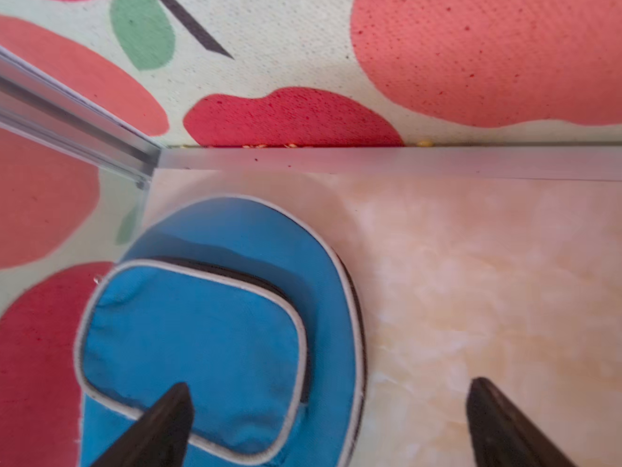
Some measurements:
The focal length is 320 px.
What's the forward offset of the blue case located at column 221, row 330 from the fingertips along the tool axis?
A) 6.7 centimeters
B) 10.7 centimeters
-> A
Is the blue case located at the right of the gripper, in this picture?
A) Yes
B) No
-> B
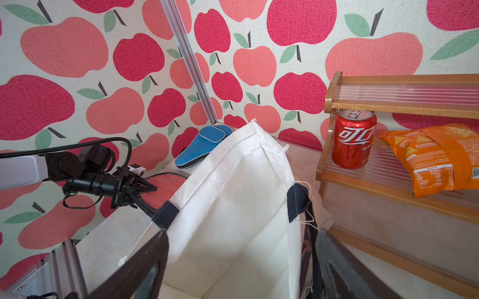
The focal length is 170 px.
What's the forward offset of the navy strap located at column 298, row 201 from the fingertips along the tool axis?
A) 18.3 centimeters
B) 9.0 centimeters
C) 37.2 centimeters
D) 75.7 centimeters
-> B
Is the navy strap located at column 298, row 201 located at the right of the gripper, in this picture?
A) No
B) Yes
-> B
